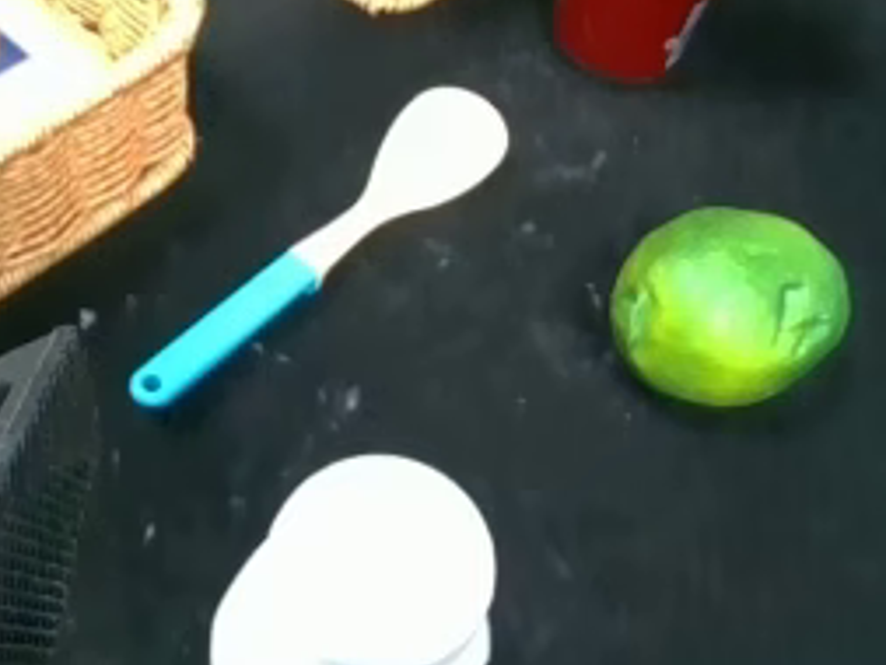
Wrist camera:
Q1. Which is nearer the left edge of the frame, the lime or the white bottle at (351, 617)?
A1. the white bottle

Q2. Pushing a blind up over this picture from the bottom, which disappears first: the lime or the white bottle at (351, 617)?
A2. the white bottle

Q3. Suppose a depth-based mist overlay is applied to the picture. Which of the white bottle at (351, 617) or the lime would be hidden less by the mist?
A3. the white bottle

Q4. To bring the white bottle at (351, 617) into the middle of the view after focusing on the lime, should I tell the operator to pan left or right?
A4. left

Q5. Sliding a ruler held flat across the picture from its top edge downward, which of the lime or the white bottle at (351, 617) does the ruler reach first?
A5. the lime

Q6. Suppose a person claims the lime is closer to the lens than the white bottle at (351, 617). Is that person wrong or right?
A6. wrong

